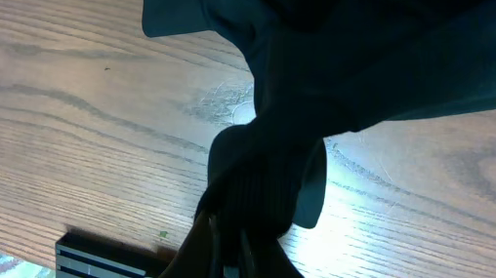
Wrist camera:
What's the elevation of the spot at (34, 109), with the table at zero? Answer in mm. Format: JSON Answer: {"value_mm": 0}
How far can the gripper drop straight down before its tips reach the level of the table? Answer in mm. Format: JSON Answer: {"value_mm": 177}
